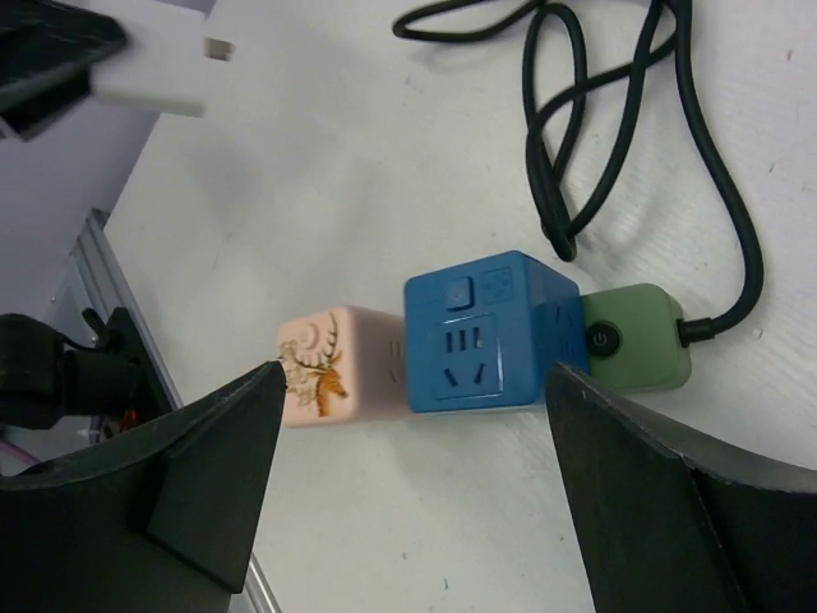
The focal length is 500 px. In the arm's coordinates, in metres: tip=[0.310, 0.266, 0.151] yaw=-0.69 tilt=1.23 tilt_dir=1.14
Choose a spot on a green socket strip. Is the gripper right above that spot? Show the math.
Green socket strip: at (631, 322)
Spot straight below the gripper: (493, 390)
Offset right in the image ≈ 0.039 m
Offset up in the image ≈ 0.033 m
Image right, in the arm's axes = (cos(yaw), sin(yaw)) = (cos(-0.69), sin(-0.69)) = (0.771, -0.637)
Image up, in the arm's axes = (-sin(yaw), cos(yaw)) = (0.637, 0.771)
Move = offset right · image right + offset up · image up = 0.039 · (0.771, -0.637) + 0.033 · (0.637, 0.771) = (0.051, 0.001) m
Target = tip + move = (0.310, 0.266) + (0.051, 0.001) = (0.361, 0.267) m
Distance to move = √(0.051² + 0.001²) = 0.051 m
Lined up (within 0.02 m)? 0.051 ≥ 0.02, so no
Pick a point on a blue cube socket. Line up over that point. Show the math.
Blue cube socket: at (492, 319)
Spot straight below the gripper: (493, 390)
Offset right in the image ≈ 0.001 m
Offset up in the image ≈ 0.027 m
Image right, in the arm's axes = (cos(yaw), sin(yaw)) = (cos(-0.69), sin(-0.69)) = (0.771, -0.637)
Image up, in the arm's axes = (-sin(yaw), cos(yaw)) = (0.637, 0.771)
Move = offset right · image right + offset up · image up = 0.001 · (0.771, -0.637) + 0.027 · (0.637, 0.771) = (0.018, 0.020) m
Target = tip + move = (0.310, 0.266) + (0.018, 0.020) = (0.328, 0.286) m
Distance to move = √(0.018² + 0.020²) = 0.027 m
Lined up before the move (within 0.02 m)? 0.027 ≥ 0.02, so no
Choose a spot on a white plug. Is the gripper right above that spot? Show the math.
White plug: at (157, 75)
Spot straight below the gripper: (493, 390)
Offset right in the image ≈ -0.154 m
Offset up in the image ≈ 0.170 m
Image right, in the arm's axes = (cos(yaw), sin(yaw)) = (cos(-0.69), sin(-0.69)) = (0.771, -0.637)
Image up, in the arm's axes = (-sin(yaw), cos(yaw)) = (0.637, 0.771)
Move = offset right · image right + offset up · image up = -0.154 · (0.771, -0.637) + 0.170 · (0.637, 0.771) = (-0.010, 0.229) m
Target = tip + move = (0.310, 0.266) + (-0.010, 0.229) = (0.300, 0.495) m
Distance to move = √((-0.010)² + 0.229²) = 0.229 m
Lined up (within 0.02 m)? 0.229 ≥ 0.02, so no
